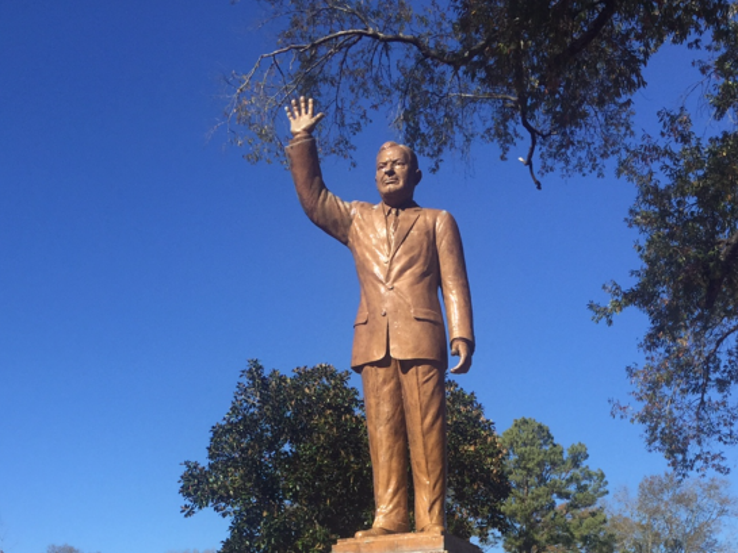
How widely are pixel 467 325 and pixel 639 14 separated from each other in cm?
464

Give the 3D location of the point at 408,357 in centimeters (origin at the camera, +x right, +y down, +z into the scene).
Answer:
(26, 54, 563)

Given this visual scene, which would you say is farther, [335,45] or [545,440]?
[545,440]

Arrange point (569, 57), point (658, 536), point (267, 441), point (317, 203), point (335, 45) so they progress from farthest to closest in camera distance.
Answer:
point (658, 536)
point (267, 441)
point (335, 45)
point (569, 57)
point (317, 203)

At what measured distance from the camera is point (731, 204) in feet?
35.3

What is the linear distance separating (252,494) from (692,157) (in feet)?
26.3

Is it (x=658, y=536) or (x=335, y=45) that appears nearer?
(x=335, y=45)

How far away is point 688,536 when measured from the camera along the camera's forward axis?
27101 millimetres

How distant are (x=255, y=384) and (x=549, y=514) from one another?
55.9ft

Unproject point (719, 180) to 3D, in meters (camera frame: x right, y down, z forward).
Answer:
(4.48, -1.23, 10.69)

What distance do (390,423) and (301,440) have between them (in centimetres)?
789

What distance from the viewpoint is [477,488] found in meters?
13.3

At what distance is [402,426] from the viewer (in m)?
5.73

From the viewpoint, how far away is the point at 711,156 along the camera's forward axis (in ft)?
36.0

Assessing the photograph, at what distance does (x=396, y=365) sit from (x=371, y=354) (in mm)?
181

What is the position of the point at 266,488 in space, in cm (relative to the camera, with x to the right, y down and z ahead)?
(-158, 326, 1303)

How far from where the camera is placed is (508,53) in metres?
8.47

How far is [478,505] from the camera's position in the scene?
13.4 meters

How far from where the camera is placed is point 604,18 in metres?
8.41

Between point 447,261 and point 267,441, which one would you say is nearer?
point 447,261

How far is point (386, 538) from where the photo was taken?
16.9 feet

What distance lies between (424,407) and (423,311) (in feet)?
2.13

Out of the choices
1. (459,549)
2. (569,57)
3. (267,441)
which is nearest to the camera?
(459,549)
